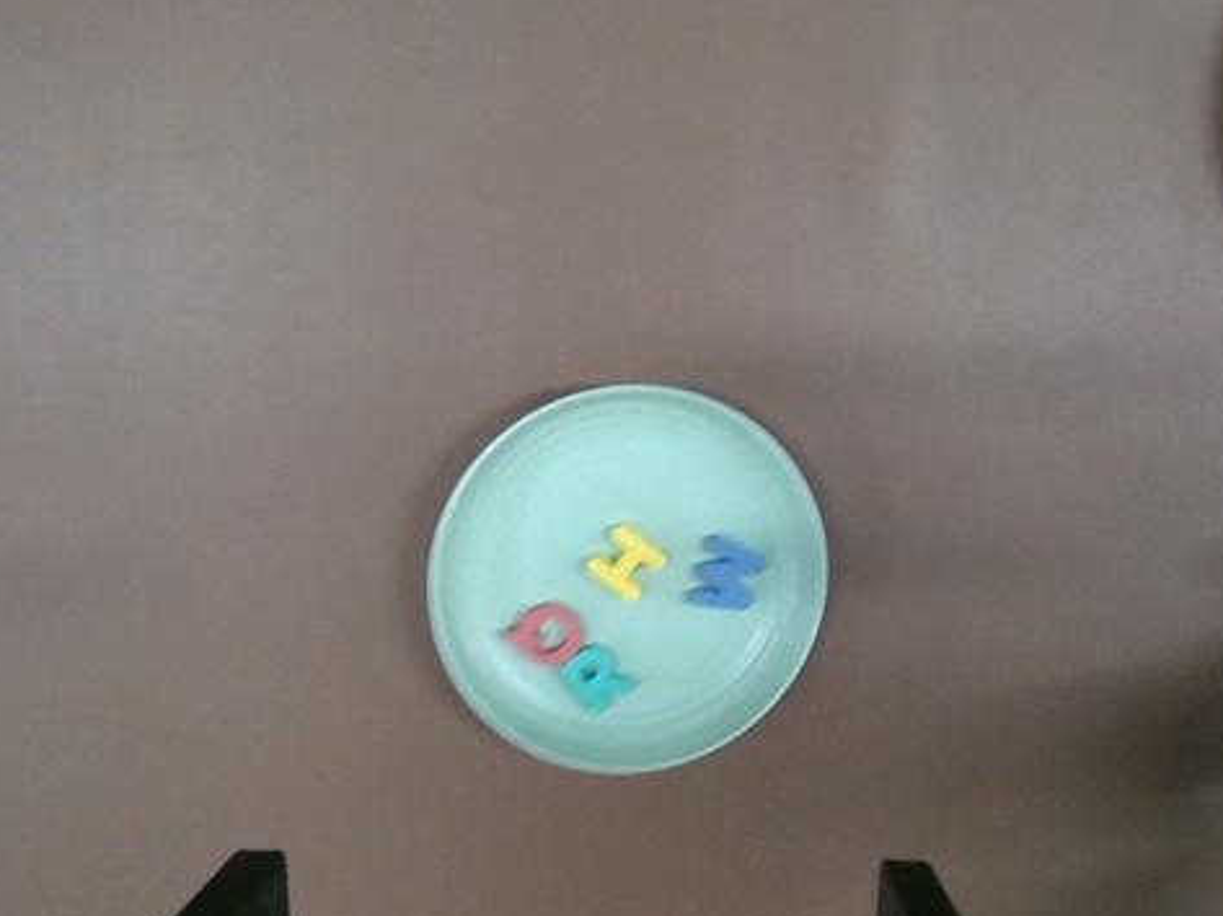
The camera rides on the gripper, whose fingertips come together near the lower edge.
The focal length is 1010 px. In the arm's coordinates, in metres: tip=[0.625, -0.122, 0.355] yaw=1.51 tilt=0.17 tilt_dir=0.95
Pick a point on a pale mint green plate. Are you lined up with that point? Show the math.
Pale mint green plate: at (668, 464)
Going straight down, the gripper lands at: (526, 530)
Gap right in the image ~ 0.073 m
Gap up in the image ~ 0.032 m
Image right, in the arm's axes = (cos(yaw), sin(yaw)) = (cos(1.51), sin(1.51)) = (0.061, 0.998)
Image up, in the arm's axes = (-sin(yaw), cos(yaw)) = (-0.998, 0.061)
Move = gap right * image right + gap up * image up = 0.073 * (0.061, 0.998) + 0.032 * (-0.998, 0.061) = (-0.027, 0.075) m
New position = tip + move = (0.625, -0.122) + (-0.027, 0.075) = (0.598, -0.047) m
Distance to move = sqrt((-0.027)**2 + 0.075**2) = 0.080 m
Lined up (within 0.02 m)? 0.080 >= 0.02, so no
